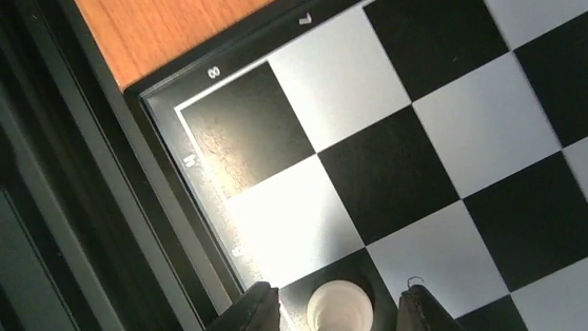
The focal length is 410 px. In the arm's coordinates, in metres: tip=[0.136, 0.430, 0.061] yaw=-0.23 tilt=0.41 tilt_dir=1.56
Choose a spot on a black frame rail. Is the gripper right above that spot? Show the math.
Black frame rail: pixel (63, 225)
Where the gripper would land: (352, 267)
Gap right in the image ≈ -0.110 m
Gap up in the image ≈ 0.005 m
Image right, in the arm's axes = (cos(yaw), sin(yaw)) = (cos(-0.23), sin(-0.23)) = (0.974, -0.228)
Image up, in the arm's axes = (-sin(yaw), cos(yaw)) = (0.228, 0.974)
Move = gap right × image right + gap up × image up = -0.110 × (0.974, -0.228) + 0.005 × (0.228, 0.974) = (-0.106, 0.030) m
Target = tip + move = (0.136, 0.430) + (-0.106, 0.030) = (0.030, 0.460) m
Distance to move = √((-0.106)² + 0.030²) = 0.110 m
Lined up (within 0.02 m)? 0.110 ≥ 0.02, so no
